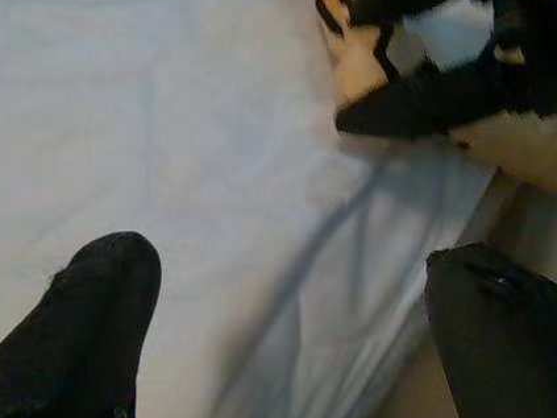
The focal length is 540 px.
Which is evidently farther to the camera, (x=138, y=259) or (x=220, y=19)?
(x=220, y=19)

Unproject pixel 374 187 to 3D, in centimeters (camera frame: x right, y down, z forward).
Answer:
(4.8, -1.1, 27.7)

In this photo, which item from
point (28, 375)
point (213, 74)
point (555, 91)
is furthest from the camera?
point (213, 74)

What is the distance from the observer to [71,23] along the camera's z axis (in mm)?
319

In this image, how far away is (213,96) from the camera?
283 millimetres

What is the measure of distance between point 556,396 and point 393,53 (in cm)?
20.7

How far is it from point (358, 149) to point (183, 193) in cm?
8.9

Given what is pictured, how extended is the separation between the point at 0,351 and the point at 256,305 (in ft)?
0.590

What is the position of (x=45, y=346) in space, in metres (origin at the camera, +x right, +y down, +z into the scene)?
(-0.028, 0.017, 0.063)

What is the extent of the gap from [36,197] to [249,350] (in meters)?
0.128

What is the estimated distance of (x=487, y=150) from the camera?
0.303m

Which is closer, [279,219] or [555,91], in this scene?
[555,91]

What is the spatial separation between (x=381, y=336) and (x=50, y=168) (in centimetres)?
19.8

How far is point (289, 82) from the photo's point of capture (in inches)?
11.08

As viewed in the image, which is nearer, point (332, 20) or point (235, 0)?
point (332, 20)

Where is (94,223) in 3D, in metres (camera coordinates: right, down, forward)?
(-0.088, 0.007, 0.250)

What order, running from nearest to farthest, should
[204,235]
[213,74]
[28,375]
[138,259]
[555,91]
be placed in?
[28,375] → [138,259] → [555,91] → [204,235] → [213,74]

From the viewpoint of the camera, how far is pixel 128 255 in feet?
0.288

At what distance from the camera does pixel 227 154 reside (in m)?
0.265

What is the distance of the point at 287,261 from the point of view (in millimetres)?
251

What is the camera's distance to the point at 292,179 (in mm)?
259

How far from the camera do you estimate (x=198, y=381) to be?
0.729 feet

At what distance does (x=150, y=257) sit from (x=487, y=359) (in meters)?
0.057
